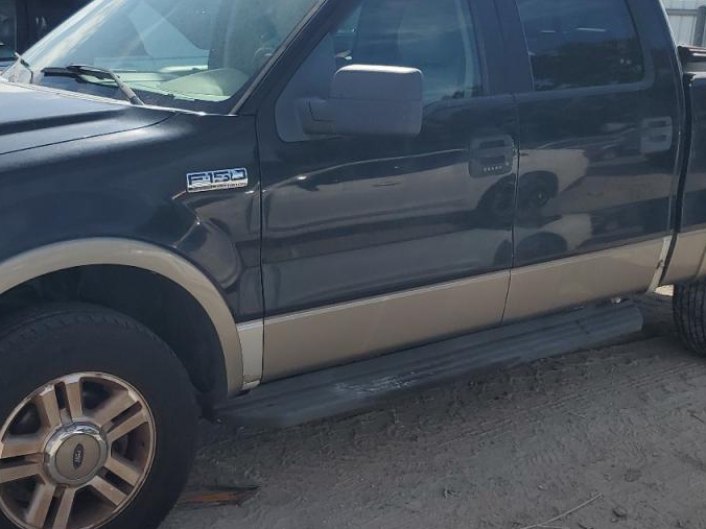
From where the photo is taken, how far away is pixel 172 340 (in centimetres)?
353

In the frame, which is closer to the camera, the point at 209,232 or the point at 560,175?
the point at 209,232

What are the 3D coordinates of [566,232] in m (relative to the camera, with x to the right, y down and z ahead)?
(0.87, -0.13, 4.32)

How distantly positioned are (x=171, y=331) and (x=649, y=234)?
229 centimetres

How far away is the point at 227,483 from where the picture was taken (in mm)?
3959

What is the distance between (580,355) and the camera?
18.4ft

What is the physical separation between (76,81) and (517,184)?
173 centimetres

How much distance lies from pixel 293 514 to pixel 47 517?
0.98 m

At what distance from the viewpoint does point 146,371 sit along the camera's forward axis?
10.4 feet

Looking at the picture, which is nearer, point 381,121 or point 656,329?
point 381,121

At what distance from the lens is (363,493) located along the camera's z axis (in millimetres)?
3940

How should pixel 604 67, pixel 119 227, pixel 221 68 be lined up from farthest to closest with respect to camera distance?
pixel 604 67 > pixel 221 68 > pixel 119 227

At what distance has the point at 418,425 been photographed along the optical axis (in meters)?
4.59

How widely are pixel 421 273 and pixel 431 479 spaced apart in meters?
0.84

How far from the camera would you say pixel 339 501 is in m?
3.87

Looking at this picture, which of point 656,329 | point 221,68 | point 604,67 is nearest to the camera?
point 221,68

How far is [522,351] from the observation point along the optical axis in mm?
4301

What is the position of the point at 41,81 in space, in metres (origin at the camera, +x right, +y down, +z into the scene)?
(-1.20, -0.70, 3.87)

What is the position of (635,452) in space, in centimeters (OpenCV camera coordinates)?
(117, 79, 445)

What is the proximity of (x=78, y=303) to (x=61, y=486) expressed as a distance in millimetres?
564

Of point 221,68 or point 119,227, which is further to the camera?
point 221,68

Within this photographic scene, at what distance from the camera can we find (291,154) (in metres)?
3.42

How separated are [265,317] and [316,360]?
34 cm
